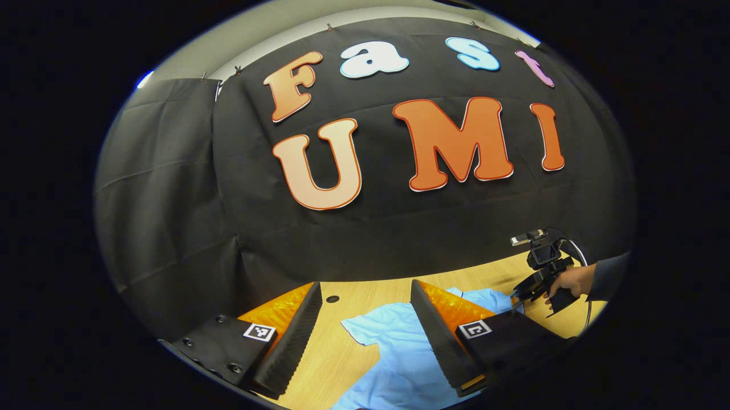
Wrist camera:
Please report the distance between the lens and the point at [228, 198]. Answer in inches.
26.3 inches

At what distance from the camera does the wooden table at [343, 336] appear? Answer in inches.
16.6 inches

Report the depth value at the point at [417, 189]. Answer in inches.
21.4 inches

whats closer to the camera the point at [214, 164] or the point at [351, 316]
the point at [351, 316]

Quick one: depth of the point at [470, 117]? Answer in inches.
16.8 inches

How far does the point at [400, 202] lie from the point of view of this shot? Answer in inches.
22.8 inches

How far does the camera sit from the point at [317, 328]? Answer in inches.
18.6 inches

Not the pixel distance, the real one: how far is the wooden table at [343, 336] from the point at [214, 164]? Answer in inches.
38.5 inches

